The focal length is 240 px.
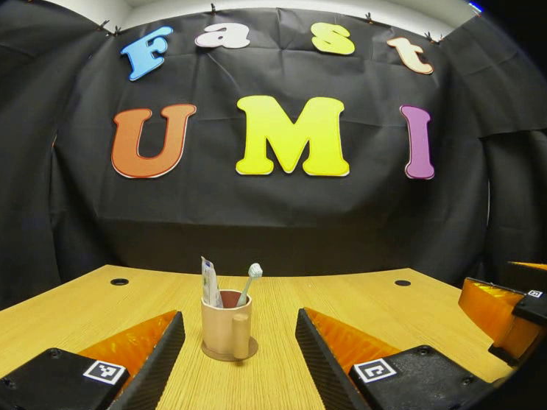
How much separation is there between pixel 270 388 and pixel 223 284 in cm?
40.5

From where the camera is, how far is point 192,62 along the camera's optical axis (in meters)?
0.676

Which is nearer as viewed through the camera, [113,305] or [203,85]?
[113,305]

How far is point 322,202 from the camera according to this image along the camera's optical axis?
0.681m

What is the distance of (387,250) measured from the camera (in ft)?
2.325

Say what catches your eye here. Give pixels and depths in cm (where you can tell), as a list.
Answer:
- square black-and-white markers (103, 372)
- coaster (253, 350): 29.7 cm

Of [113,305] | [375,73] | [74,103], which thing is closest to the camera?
[113,305]

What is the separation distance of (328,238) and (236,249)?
0.275 meters

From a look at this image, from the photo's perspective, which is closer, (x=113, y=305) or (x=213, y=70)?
(x=113, y=305)

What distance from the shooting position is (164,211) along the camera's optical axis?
24.46 inches

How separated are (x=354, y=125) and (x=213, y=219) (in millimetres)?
563

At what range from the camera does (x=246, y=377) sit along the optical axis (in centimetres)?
23.0

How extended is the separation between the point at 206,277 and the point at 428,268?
2.601ft

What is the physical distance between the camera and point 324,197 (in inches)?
26.89

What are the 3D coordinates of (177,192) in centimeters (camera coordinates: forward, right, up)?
(63.1, -27.4, 4.3)

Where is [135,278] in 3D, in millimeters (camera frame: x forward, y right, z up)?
(541, -377, -232)

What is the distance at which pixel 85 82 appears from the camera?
54.6 cm

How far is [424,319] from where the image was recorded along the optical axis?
36.2cm
